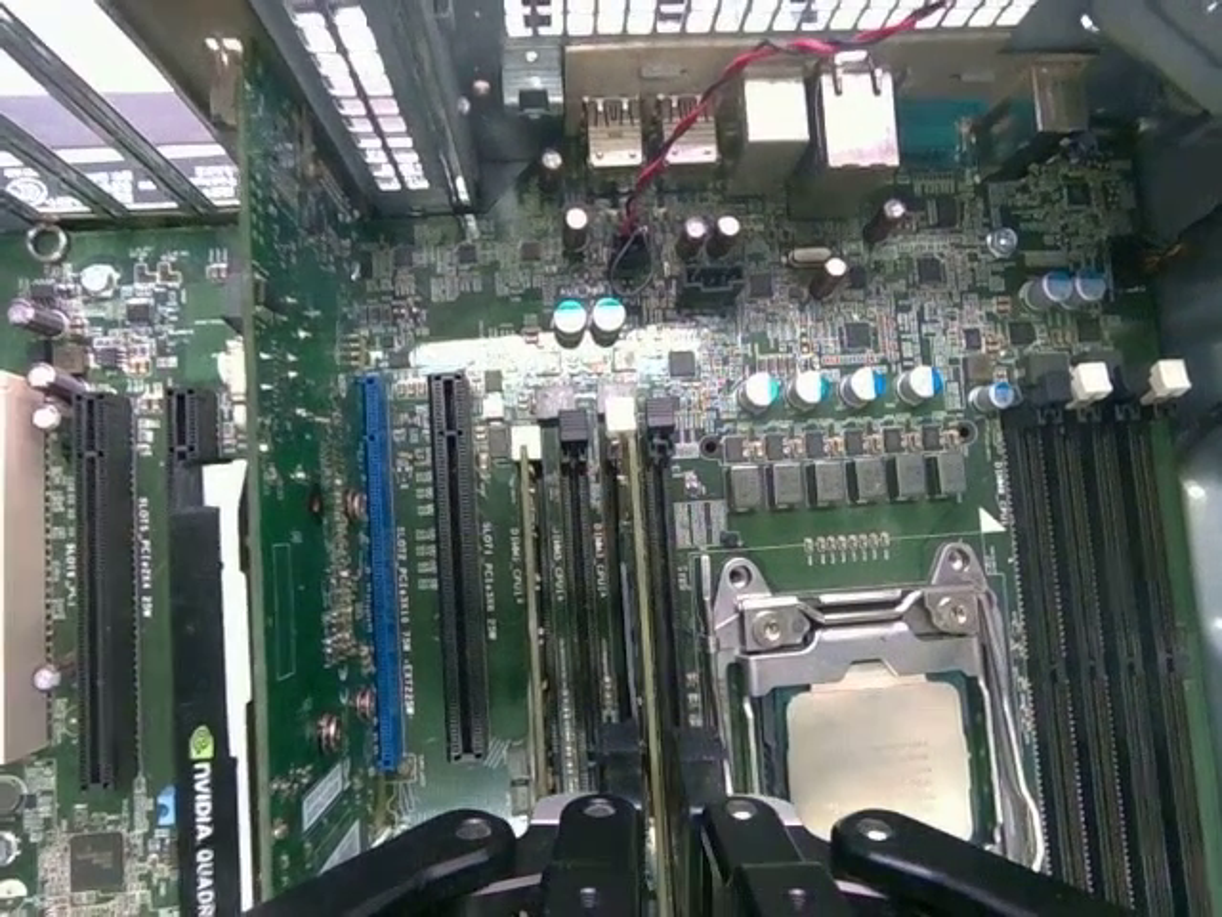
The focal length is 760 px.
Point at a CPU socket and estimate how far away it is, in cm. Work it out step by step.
Location: (869, 709)
Endpoints: (719, 722), (1014, 701)
Span in the image = sqrt((1014 - 719)^2 + (722 - 701)^2) = 296 px
Actual span ≈ 7.3 cm
Depth = focal length * actual span / span in the image = 760 * 7.3 / 296 = 18.7 cm
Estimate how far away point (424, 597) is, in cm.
18.2
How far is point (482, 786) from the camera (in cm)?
17.9
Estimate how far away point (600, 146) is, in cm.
17.7
